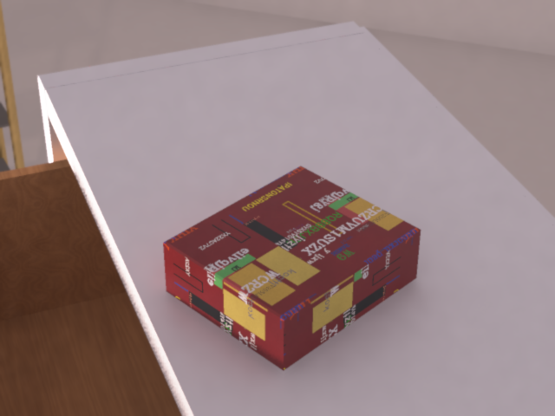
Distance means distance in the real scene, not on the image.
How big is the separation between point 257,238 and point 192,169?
0.351ft

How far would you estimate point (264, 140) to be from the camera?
24.36 inches

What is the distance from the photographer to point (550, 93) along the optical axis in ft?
12.362

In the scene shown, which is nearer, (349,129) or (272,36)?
(349,129)

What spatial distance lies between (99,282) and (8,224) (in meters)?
0.075

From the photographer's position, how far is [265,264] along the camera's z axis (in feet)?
1.593

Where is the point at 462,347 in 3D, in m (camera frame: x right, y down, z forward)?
(0.077, 0.058, 0.486)

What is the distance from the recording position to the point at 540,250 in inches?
21.29

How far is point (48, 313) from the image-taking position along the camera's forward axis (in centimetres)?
72.4

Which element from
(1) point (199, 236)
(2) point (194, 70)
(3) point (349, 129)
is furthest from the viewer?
(2) point (194, 70)

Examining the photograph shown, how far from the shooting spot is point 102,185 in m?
0.584

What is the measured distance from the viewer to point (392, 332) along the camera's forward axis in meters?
0.494

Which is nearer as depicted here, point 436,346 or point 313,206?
point 436,346

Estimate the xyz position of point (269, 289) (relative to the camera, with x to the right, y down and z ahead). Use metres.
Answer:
(-0.003, 0.033, 0.472)

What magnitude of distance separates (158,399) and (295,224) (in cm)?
19.9

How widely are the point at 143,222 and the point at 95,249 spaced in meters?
0.164

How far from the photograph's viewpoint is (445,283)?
0.521m

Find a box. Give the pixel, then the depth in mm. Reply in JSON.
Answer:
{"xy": [291, 264], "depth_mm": 486}
